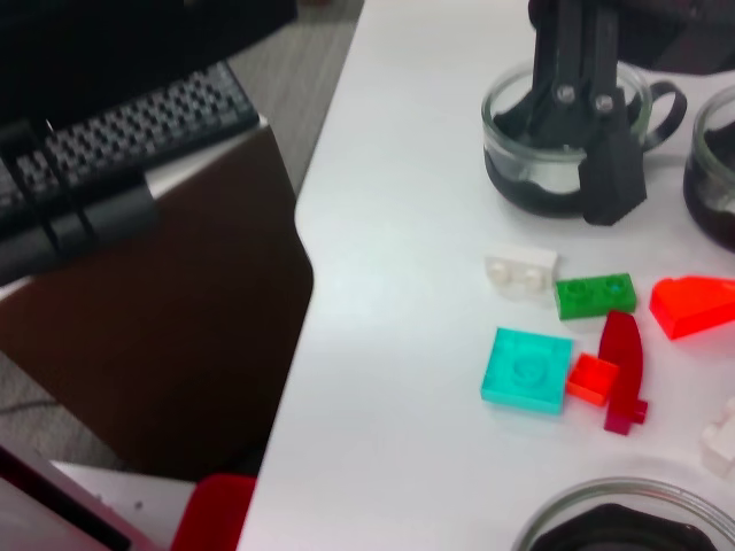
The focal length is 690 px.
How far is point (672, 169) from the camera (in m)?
0.34
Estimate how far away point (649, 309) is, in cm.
29.8
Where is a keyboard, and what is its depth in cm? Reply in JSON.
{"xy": [139, 121], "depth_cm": 74.8}
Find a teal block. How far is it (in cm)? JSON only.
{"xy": [527, 370], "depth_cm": 28.2}
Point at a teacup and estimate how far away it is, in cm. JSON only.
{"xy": [544, 175], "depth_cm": 30.8}
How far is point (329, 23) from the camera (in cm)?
179.8
